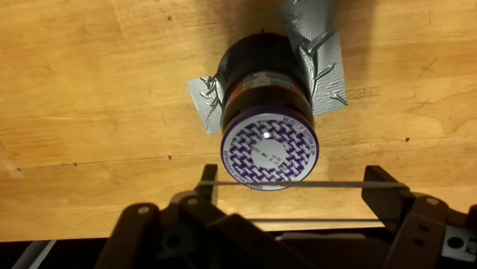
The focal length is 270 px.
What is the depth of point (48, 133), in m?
0.349
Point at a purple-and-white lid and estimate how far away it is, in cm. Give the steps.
Pixel: (269, 150)
Edges: (221, 150), (318, 148)
Size in the image = √((318 - 221)² + (150 - 148)²) = 97 px
Actual size ≈ 6.4 cm
Depth = focal length · actual size / size in the image = 270 · 6.4 / 97 = 17.8 cm
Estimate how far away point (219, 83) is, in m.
0.296
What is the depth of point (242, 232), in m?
0.086
